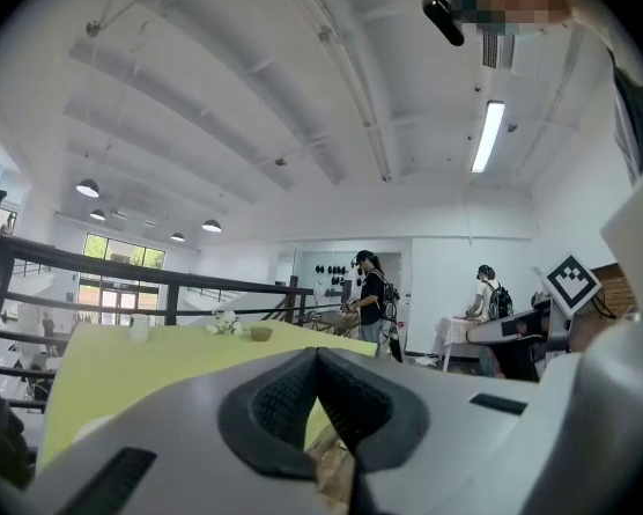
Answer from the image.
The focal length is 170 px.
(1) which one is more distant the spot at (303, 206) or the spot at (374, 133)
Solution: The spot at (303, 206)
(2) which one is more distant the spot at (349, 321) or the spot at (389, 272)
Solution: The spot at (389, 272)
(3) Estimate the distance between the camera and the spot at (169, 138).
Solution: 2.48 metres
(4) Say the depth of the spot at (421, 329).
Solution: 2.67 metres
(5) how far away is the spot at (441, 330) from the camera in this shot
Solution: 2.44 metres
